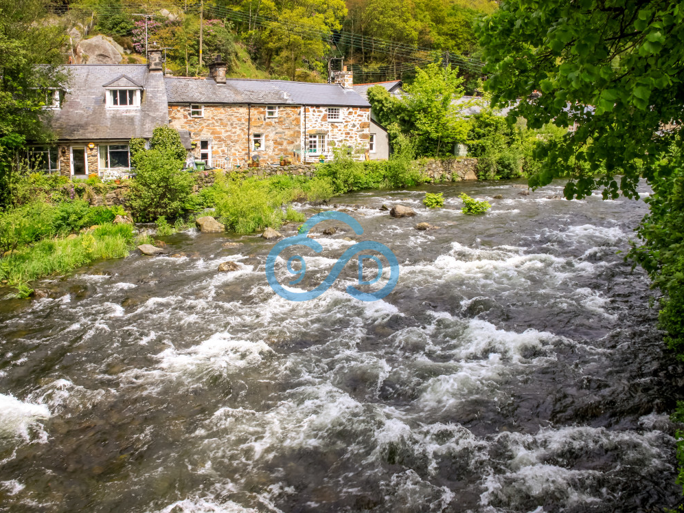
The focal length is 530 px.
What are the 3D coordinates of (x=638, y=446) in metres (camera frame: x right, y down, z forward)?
(4.11, 2.63, 7.42)

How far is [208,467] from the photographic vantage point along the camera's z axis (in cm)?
737

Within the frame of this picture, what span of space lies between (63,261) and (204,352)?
27.7 ft

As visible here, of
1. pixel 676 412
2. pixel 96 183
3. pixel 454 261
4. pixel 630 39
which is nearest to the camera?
pixel 630 39

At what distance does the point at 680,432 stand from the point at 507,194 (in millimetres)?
26081

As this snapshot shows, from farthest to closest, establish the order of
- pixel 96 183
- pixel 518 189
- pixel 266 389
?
pixel 518 189 → pixel 96 183 → pixel 266 389

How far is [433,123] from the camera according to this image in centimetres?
3920

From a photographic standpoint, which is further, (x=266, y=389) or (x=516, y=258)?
(x=516, y=258)

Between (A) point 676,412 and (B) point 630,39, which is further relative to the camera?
(A) point 676,412

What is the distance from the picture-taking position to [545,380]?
368 inches

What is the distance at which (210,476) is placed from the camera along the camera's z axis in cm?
719

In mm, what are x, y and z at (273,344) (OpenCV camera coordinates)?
(-1451, 1865, 11192)

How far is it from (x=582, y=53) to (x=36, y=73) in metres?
25.8

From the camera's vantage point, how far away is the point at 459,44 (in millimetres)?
72578

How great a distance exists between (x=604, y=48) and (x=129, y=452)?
8.06m

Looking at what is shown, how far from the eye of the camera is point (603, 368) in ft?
31.4

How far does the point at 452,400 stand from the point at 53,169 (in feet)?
89.1

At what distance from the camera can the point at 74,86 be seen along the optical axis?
30.6 meters

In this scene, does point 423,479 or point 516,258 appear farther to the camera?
point 516,258

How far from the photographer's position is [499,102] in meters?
8.01

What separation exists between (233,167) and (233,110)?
4.74 m

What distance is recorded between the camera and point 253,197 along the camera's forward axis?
22.5 m

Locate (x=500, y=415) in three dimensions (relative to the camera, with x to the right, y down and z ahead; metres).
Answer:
(2.50, 2.50, 8.38)
